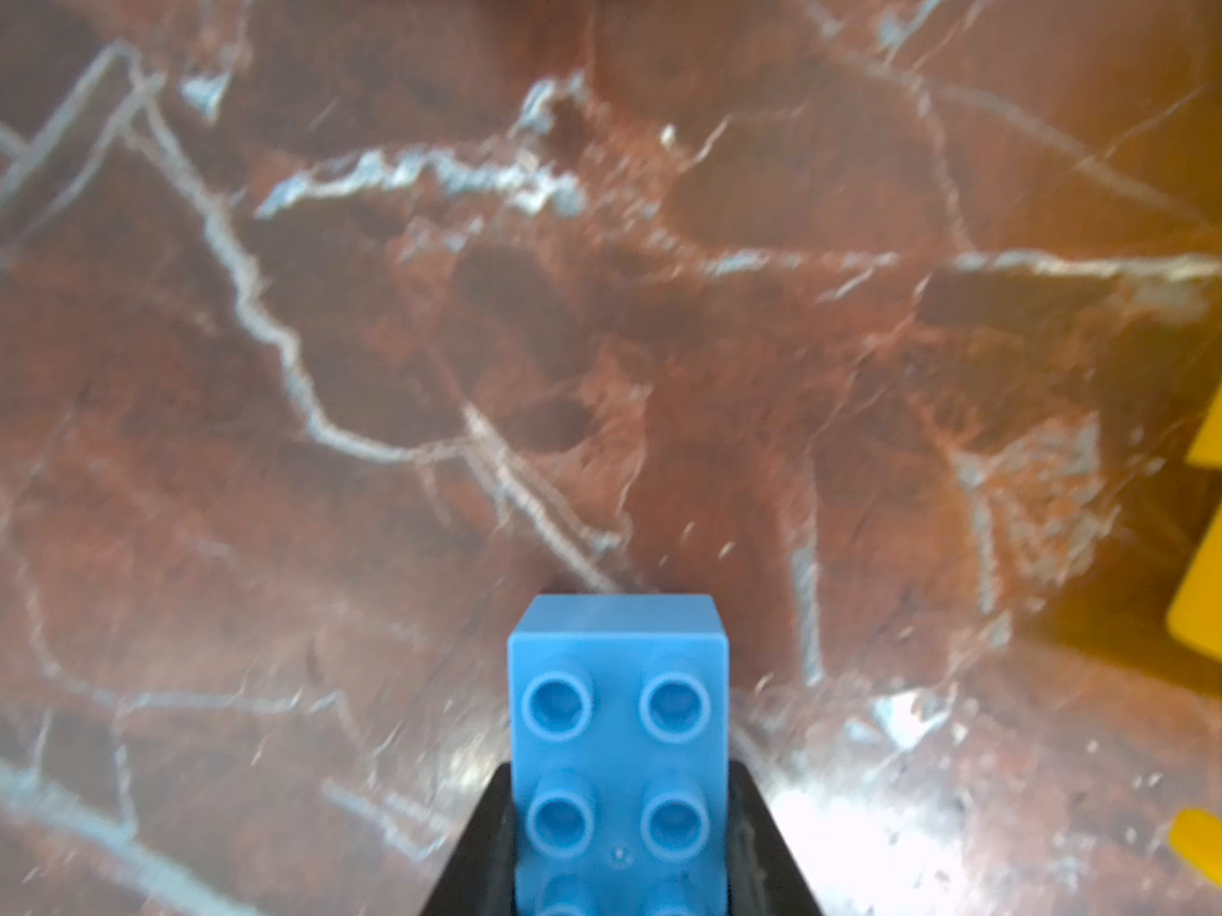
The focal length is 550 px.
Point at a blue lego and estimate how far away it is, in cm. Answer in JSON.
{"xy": [619, 665], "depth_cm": 7.8}
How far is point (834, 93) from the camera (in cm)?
8.7
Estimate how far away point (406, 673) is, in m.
0.10
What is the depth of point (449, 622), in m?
0.10
